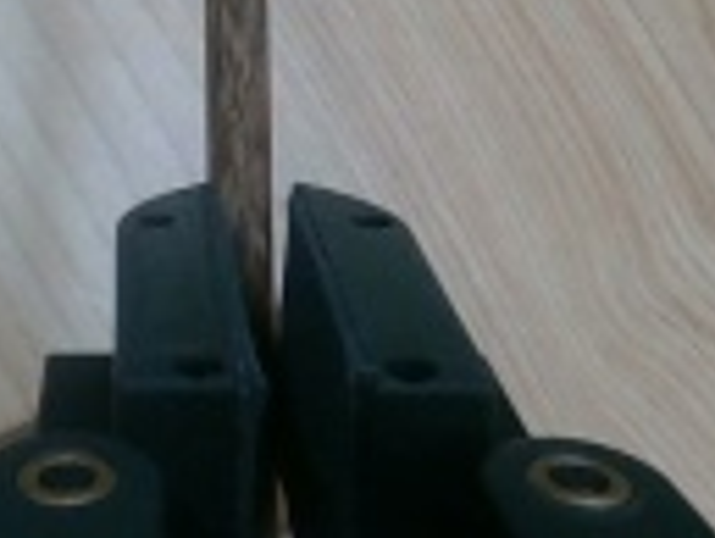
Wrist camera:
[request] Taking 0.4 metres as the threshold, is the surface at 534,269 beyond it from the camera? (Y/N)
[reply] N
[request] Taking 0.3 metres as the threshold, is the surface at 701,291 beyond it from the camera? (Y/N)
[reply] N
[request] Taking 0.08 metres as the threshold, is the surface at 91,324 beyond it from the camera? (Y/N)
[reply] Y
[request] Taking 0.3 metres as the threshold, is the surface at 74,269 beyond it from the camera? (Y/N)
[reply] N
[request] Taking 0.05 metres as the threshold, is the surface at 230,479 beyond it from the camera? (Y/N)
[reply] Y
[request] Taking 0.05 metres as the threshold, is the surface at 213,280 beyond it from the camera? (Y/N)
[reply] Y
